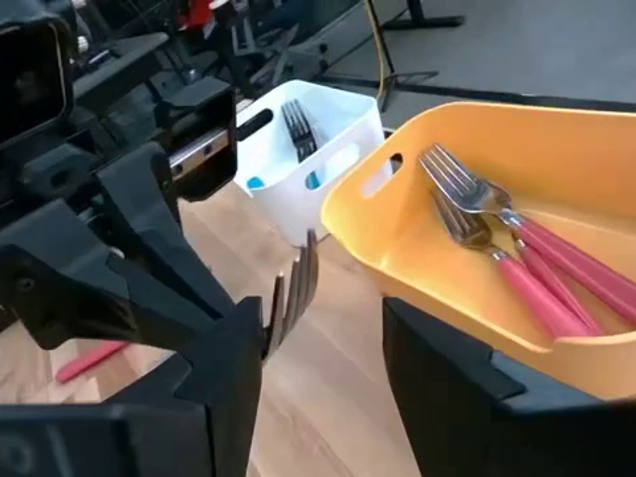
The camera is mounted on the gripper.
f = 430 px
Input: If the camera wanted to lean toward the orange bin at (x=598, y=171), which way would it lean, left or right?
Output: right
Input: Picture this frame reflected across its horizontal center line. On which side of the fork at (x=477, y=196), left or right, does the red handle at (x=624, y=296) land?
Output: right
Input: If you traced a finger across the picture starting from its right side, would it hit the red handle at (x=624, y=296) after the fork at (x=477, y=196)?
Output: no
Input: Should the camera pan right to bring the orange bin at (x=598, y=171) to the centre of the shot?
Output: yes
